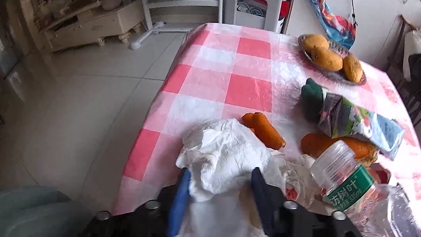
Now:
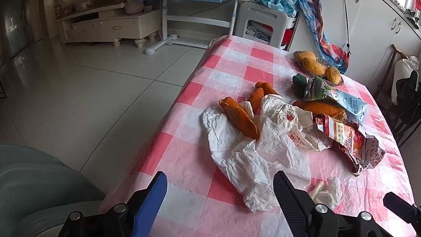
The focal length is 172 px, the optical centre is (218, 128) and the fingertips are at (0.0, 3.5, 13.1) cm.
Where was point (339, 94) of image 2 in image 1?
[372, 124]
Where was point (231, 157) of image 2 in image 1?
out of view
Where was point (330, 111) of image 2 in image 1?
[357, 152]
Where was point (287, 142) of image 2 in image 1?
out of view
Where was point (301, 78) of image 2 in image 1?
[314, 91]
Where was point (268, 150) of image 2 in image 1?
out of view
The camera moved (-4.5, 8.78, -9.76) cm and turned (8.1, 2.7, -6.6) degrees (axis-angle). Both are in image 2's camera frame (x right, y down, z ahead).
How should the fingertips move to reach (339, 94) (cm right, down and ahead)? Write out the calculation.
Same point in image 1: (372, 124)
Lens distortion: too large to triangulate
Depth by eye ~ 23.2 cm
Right of the camera ~ 20.2 cm
Down from the camera ~ -5.7 cm
Offset = (right, down, depth) - fingertips = (20.2, -5.7, 23.2) - (0.0, 3.5, 13.1) = (20.2, -9.2, 10.1) cm
Would closing now pinch that exact spot? no
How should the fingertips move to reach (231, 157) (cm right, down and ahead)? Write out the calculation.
Same point in image 1: out of view, so can't triangulate
Depth by eye ~ 16.7 cm
Right of the camera = (x - centre x) * depth / focal length = (231 - 218) * 16.7 / 172 = 1.3 cm
Down from the camera = (y - centre y) * depth / focal length = (157 - 128) * 16.7 / 172 = 2.8 cm
Offset = (right, down, depth) - fingertips = (1.3, 2.8, 16.7) - (0.0, 3.5, 13.1) = (1.3, -0.7, 3.6) cm
Would closing now pinch that exact spot? no
